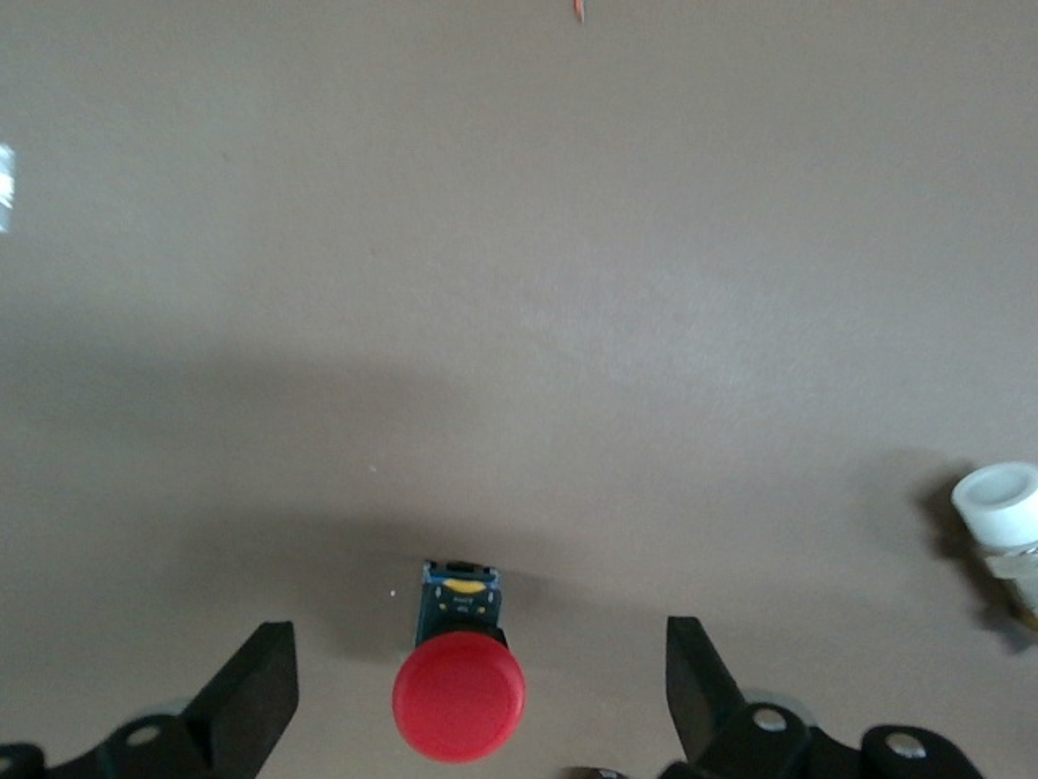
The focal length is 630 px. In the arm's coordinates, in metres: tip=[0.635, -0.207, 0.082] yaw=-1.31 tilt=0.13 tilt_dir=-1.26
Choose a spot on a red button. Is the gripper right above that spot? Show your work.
Red button: at (459, 695)
Where the gripper would land: (469, 534)
Error right in the image ≈ -0.007 m
Error up in the image ≈ -0.023 m
Image right, in the arm's axes = (cos(yaw), sin(yaw)) = (cos(-1.31), sin(-1.31)) = (0.258, -0.966)
Image up, in the arm's axes = (-sin(yaw), cos(yaw)) = (0.966, 0.258)
Move = error right × image right + error up × image up = -0.007 × (0.258, -0.966) + (-0.023) × (0.966, 0.258) = (-0.024, 0.001) m
New position = tip + move = (0.635, -0.207) + (-0.024, 0.001) = (0.611, -0.206) m
Distance to move = √((-0.024)² + 0.001²) = 0.024 m
Lined up (within 0.02 m)? 0.024 ≥ 0.02, so no
